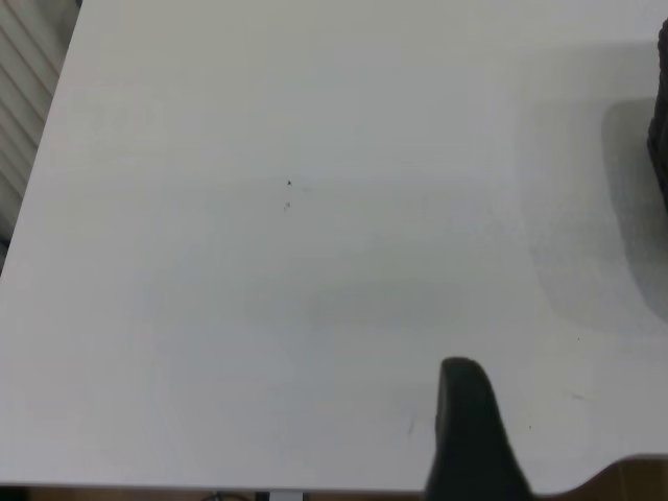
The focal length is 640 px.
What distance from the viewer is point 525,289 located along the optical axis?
457 mm

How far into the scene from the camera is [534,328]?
0.44 meters

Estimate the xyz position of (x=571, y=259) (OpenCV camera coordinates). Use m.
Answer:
(0.167, 0.001, 0.467)

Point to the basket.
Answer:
[660,136]

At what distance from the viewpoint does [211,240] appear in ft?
1.60

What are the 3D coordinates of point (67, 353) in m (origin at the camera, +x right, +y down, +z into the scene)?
(-0.193, 0.067, 0.454)

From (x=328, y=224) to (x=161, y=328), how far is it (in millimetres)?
144

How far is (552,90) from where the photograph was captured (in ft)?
1.77

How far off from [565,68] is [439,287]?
0.772 feet

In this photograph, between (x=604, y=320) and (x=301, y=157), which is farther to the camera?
(x=301, y=157)

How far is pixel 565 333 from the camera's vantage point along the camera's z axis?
1.446ft

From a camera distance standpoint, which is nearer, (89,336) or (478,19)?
(89,336)

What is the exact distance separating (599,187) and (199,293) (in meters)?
0.31

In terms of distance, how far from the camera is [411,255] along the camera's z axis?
47.4cm

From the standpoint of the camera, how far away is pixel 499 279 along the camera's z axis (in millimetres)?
462

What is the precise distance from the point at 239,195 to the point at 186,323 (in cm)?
11.2

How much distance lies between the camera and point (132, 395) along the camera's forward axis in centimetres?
43.7
